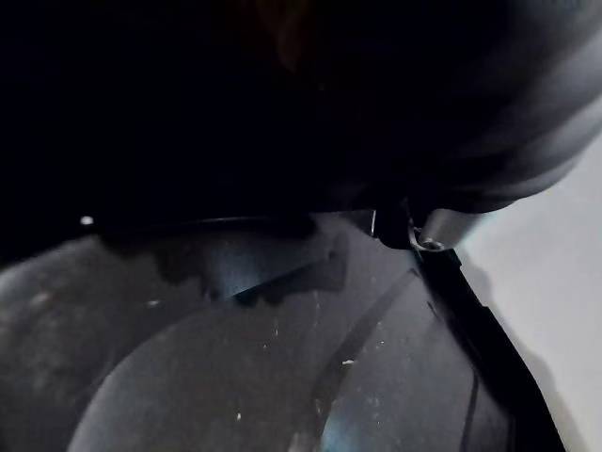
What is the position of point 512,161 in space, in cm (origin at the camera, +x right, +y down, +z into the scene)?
(5.2, -1.9, 7.3)

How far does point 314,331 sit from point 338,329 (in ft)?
0.044

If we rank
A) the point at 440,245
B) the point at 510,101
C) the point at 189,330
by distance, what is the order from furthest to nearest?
the point at 440,245, the point at 189,330, the point at 510,101

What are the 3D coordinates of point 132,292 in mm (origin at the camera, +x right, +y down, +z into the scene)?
(-46, 15, 75)

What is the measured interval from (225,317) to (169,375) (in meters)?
0.020

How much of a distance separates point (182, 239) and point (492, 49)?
8.7 centimetres

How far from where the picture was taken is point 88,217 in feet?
0.240

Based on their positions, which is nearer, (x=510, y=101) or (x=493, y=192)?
(x=510, y=101)

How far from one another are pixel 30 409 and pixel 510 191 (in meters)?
0.123

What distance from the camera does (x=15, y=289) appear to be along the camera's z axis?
0.069 meters

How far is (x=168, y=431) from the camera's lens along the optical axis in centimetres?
6.8

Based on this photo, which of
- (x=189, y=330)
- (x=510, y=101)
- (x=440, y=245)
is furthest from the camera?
(x=440, y=245)

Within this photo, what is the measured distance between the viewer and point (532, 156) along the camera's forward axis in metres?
0.071

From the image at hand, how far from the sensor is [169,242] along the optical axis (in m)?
0.084

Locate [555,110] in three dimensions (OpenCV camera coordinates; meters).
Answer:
(0.053, -0.027, 0.061)

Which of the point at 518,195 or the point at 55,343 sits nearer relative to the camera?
the point at 55,343

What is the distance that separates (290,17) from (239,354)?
0.309 ft

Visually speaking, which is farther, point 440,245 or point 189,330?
point 440,245

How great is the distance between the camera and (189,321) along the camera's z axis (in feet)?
0.266

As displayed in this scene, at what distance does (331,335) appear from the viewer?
4.46 inches

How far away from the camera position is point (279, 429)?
0.300 feet

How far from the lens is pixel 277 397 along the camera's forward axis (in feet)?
0.306
